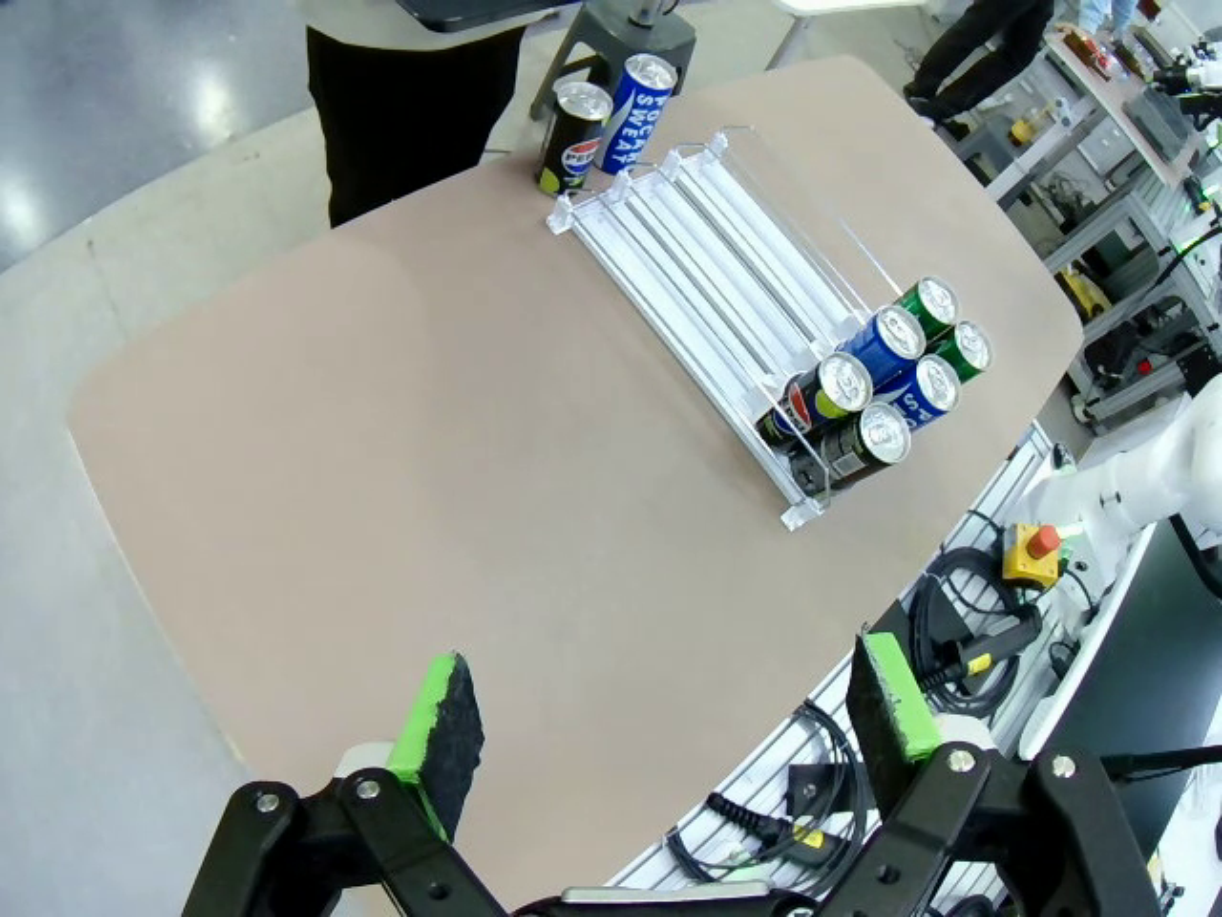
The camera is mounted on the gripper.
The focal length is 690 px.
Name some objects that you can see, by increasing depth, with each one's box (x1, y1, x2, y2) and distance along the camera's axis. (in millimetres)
1. black soda can: [790, 401, 911, 497]; 527 mm
2. black soda can: [756, 352, 873, 447]; 531 mm
3. blue soda can: [876, 355, 960, 430]; 538 mm
4. blue soda can: [836, 306, 926, 390]; 542 mm
5. green soda can: [936, 321, 993, 382]; 570 mm
6. green soda can: [895, 277, 959, 346]; 576 mm
7. black soda can: [535, 82, 613, 197]; 577 mm
8. blue soda can: [596, 53, 678, 174]; 578 mm

